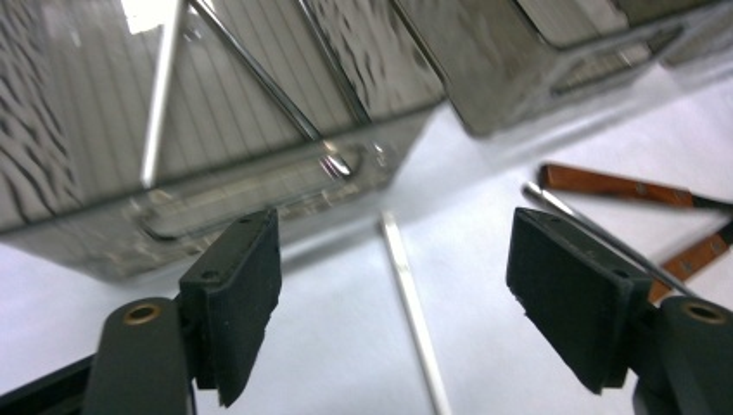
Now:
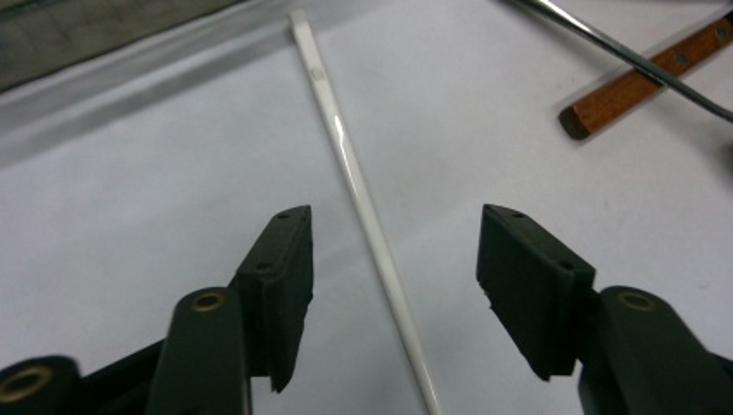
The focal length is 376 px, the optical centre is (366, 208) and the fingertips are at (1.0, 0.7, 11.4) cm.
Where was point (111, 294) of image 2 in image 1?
out of view
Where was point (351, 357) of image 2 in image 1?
out of view
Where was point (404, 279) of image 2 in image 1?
out of view
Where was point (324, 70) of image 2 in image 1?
[405, 260]
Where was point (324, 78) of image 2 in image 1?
[407, 270]
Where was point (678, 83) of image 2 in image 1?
[684, 287]
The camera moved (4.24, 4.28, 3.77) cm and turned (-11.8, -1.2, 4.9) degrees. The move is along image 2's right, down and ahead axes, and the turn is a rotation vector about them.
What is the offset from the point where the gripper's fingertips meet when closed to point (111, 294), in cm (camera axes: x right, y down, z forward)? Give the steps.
Same point in image 1: out of view, so can't triangulate
Estimated depth ≈ 13.2 cm
Right of the camera = (x - centre x) × depth / focal length = (111 - 366) × 13.2 / 376 = -9.0 cm
Down from the camera = (y - centre y) × depth / focal length = (294 - 208) × 13.2 / 376 = 3.0 cm
Offset = (right, down, depth) - fingertips = (-9.0, 3.0, 13.2) - (1.0, 0.7, 11.4) = (-10.0, 2.3, 1.8) cm
If I closed now, would that point be between the fingertips? no
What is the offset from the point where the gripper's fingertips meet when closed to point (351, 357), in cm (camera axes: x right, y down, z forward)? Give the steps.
Same point in image 1: out of view, so can't triangulate
Estimated depth ≈ 13.9 cm
Right of the camera = (x - centre x) × depth / focal length = (351 - 366) × 13.9 / 376 = -0.6 cm
Down from the camera = (y - centre y) × depth / focal length = (357 - 208) × 13.9 / 376 = 5.5 cm
Offset = (right, down, depth) - fingertips = (-0.6, 5.5, 13.9) - (1.0, 0.7, 11.4) = (-1.6, 4.8, 2.5) cm
If I closed now, would that point be between the fingertips? no
